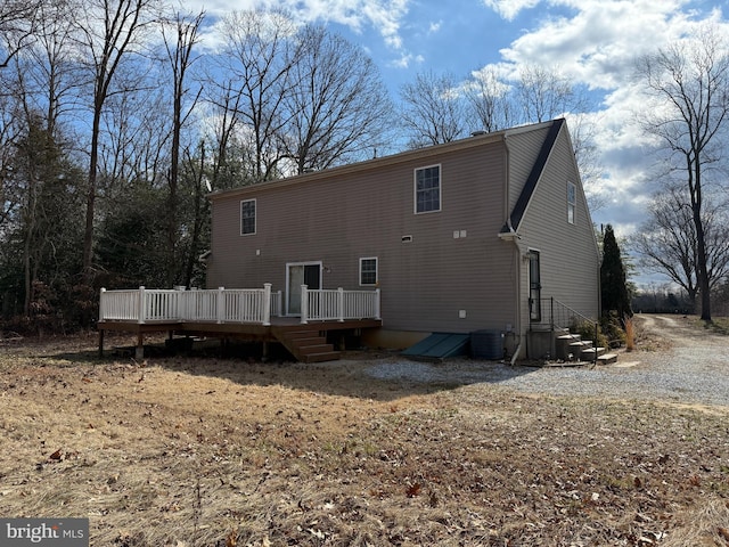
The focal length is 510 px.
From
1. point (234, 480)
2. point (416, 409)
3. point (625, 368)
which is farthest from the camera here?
point (625, 368)

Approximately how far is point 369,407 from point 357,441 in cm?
171

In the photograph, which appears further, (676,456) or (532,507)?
(676,456)

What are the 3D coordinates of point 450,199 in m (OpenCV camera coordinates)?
(2.27, -1.94, 13.51)

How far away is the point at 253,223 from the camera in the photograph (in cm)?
1780

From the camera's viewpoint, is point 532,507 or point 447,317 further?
point 447,317

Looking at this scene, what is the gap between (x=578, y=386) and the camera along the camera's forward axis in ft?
28.9

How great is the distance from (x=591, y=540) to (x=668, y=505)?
3.02 feet

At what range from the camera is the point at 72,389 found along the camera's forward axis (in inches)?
306

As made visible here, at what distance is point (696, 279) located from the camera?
146ft

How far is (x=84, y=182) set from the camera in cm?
1967

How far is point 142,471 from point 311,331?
7830mm

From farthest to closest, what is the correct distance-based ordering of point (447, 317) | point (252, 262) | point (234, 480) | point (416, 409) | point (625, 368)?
point (252, 262)
point (447, 317)
point (625, 368)
point (416, 409)
point (234, 480)

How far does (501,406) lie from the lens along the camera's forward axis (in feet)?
23.2

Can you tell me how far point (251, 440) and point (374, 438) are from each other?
127 cm

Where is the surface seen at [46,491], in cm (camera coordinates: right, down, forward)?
(-236, 162, 379)

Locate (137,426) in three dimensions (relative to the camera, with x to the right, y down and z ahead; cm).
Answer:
(-253, 171, 570)

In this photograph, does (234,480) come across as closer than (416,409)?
Yes

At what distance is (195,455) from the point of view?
15.6 feet

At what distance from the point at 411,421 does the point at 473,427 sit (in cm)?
74

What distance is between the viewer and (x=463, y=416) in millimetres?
6395

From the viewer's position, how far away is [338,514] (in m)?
3.46

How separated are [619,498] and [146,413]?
5.24 metres
